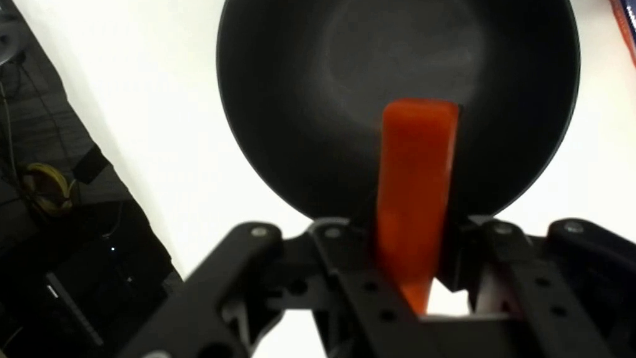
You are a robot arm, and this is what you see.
Of the spot at x=530, y=19 and the spot at x=526, y=265, the lower depth value goes to the spot at x=526, y=265.
The spot at x=187, y=113 sits 36.0 cm from the camera.
Of the spot at x=506, y=109 and the spot at x=374, y=165, the one in front from the camera's view is the spot at x=506, y=109.
Seen from the camera, the spot at x=496, y=10 lies at a depth of 22.3 cm.
The z-distance from the camera to the spot at x=135, y=263 is 181.6 cm.
